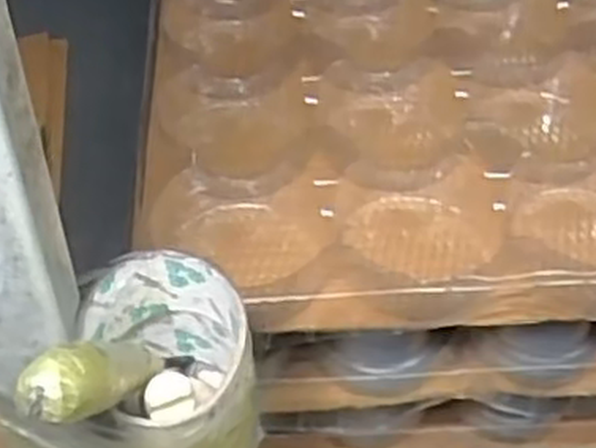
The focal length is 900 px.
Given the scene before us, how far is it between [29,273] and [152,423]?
79 millimetres

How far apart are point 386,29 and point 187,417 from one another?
45.7 cm

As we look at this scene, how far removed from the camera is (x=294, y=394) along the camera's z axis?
0.599m

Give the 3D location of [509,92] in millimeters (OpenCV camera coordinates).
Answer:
(161, -101, 683)

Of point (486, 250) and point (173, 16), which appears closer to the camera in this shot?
point (486, 250)

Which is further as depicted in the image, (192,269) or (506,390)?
(506,390)

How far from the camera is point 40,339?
14.08 inches

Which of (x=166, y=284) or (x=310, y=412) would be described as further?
(x=310, y=412)

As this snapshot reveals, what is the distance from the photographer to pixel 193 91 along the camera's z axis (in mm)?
685

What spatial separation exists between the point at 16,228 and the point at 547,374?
403 mm

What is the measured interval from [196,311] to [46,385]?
15.5 cm

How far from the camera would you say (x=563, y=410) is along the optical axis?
62.4 cm

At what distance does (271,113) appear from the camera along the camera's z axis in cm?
66.2

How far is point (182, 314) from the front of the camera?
1.483 feet

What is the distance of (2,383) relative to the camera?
0.378 m

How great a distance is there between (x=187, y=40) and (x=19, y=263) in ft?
1.463

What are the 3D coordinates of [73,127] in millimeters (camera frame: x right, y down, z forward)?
(-304, -131, 1200)

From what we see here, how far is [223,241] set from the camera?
57.4 cm

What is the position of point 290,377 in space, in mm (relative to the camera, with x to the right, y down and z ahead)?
(-5, 95, 576)

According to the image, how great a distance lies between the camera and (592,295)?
0.538 m

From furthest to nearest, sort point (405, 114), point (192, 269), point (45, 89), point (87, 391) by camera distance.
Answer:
point (45, 89)
point (405, 114)
point (192, 269)
point (87, 391)

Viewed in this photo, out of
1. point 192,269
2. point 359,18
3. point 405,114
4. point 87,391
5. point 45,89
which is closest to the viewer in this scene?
point 87,391

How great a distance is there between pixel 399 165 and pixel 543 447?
0.237 metres
